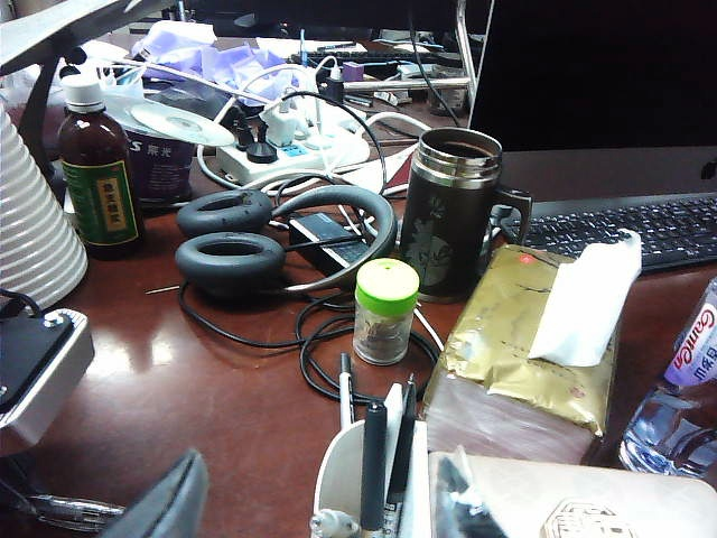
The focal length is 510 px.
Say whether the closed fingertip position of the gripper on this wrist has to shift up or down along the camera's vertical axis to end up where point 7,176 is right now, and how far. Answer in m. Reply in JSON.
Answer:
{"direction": "up", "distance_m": 0.111}

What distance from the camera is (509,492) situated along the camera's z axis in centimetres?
25.0

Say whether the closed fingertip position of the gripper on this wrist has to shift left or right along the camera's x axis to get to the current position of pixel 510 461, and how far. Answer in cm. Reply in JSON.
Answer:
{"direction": "right", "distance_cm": 8.4}

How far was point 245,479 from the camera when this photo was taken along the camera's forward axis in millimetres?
343

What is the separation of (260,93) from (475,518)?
2.768 ft

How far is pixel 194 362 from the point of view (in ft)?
1.390

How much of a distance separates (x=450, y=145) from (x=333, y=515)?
1.151 feet

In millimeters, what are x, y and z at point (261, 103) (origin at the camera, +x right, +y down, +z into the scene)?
(-159, -252, 786)

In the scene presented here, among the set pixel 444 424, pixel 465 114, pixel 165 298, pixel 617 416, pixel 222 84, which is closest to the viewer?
pixel 444 424

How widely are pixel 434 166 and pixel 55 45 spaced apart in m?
0.407

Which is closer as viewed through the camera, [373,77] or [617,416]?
[617,416]

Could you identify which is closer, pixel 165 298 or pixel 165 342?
pixel 165 342

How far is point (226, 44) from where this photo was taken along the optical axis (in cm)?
104.7

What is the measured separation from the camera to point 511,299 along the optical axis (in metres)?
0.375

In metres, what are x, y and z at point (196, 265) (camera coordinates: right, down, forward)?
(-0.150, -0.002, 0.455)

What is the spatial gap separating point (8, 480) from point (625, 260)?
16.43 inches

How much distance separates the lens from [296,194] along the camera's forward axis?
66.7 centimetres

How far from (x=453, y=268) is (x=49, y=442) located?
355 millimetres

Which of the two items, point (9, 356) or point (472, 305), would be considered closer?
point (9, 356)

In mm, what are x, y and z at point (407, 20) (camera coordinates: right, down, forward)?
(79, -460, 957)

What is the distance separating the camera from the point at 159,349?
1.423 ft

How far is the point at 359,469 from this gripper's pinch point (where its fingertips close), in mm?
168

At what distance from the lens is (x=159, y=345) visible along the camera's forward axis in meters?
0.436

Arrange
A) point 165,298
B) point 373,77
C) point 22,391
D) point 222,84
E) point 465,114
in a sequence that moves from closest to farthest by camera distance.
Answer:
point 22,391, point 165,298, point 222,84, point 465,114, point 373,77

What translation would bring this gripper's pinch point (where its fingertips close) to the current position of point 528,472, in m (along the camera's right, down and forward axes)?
(0.091, 0.067, 0.163)

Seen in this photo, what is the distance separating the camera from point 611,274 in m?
0.356

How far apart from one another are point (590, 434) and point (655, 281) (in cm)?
36.2
